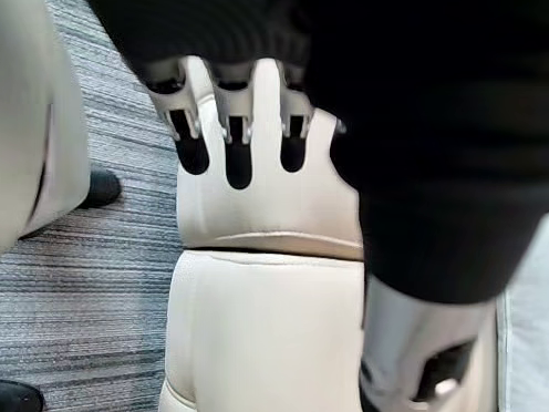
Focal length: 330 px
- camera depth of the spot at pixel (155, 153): 23.9 inches
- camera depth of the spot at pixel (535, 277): 14.9 inches
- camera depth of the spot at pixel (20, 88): 6.0 inches
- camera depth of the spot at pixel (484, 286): 2.2 inches
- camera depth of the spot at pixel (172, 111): 5.4 inches
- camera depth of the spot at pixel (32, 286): 19.5 inches
